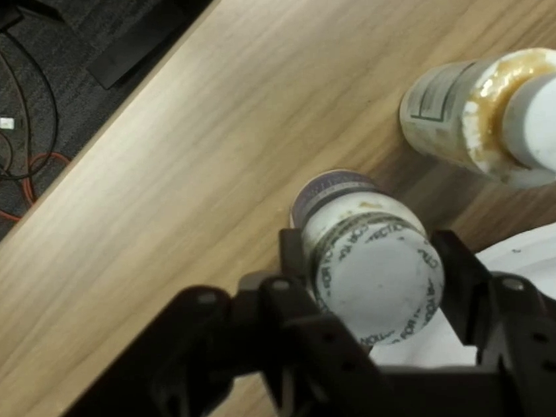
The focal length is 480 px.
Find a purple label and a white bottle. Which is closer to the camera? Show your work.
Purple label: at (334, 184), depth ≈ 19.3 cm
White bottle: at (517, 115), depth ≈ 12.8 cm
Compare the depths: 12.8 < 19.3
Closer: white bottle
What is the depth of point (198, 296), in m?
0.116
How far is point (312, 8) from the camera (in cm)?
20.8
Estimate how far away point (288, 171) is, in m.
0.222
